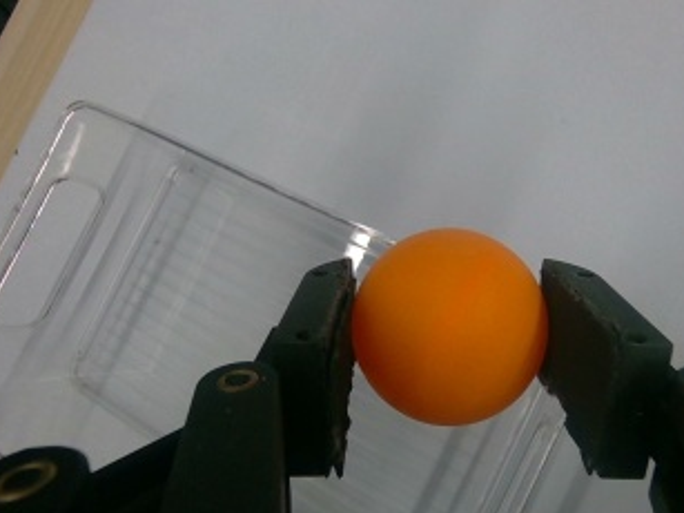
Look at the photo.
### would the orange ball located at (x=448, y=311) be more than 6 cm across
nope

